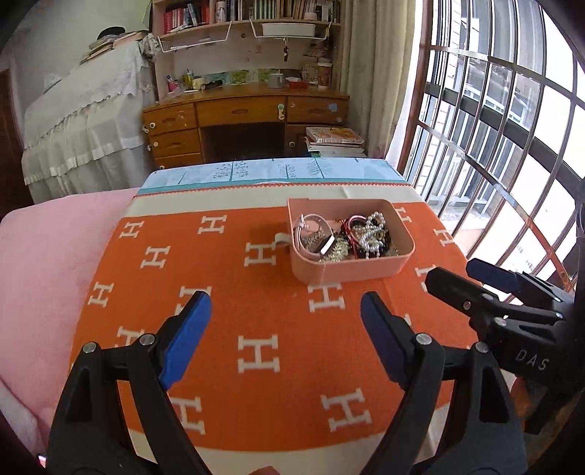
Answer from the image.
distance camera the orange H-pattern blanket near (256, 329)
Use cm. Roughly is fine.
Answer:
I'd estimate 24cm.
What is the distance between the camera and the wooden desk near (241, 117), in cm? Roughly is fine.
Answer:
Looks like 109cm.
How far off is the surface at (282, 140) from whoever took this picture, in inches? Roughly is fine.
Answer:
It's 55in away.
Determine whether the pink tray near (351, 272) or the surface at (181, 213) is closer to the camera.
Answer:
The closer one is the pink tray near (351, 272).
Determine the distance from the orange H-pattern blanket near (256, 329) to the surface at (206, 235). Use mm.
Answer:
Around 179mm, point to point.
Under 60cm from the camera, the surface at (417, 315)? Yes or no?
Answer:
Yes
